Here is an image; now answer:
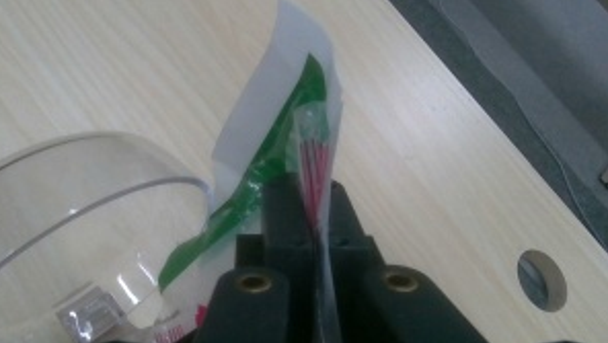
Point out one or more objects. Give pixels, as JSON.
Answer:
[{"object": "clear plastic cup", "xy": [25, 241]}]

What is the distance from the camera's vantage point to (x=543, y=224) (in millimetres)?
400

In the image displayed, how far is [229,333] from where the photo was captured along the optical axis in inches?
2.32

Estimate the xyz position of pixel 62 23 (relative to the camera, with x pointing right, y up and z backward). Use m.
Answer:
(-0.162, 0.100, -0.285)

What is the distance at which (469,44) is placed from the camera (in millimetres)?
1527

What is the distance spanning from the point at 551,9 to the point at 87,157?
2109 mm

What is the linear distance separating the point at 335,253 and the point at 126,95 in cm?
24.7

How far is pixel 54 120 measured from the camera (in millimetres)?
257

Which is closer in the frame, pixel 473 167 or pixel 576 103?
pixel 473 167

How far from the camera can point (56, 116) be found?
10.17 inches

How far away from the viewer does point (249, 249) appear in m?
0.088

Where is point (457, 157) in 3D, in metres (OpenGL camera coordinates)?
(0.126, 0.012, -0.389)

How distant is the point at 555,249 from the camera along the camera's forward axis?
0.394 meters

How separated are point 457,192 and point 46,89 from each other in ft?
1.019

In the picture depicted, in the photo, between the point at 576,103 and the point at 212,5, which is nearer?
the point at 212,5

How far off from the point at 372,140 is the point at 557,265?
18.7 cm

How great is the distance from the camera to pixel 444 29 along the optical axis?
1.505 m

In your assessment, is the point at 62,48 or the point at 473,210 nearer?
the point at 62,48
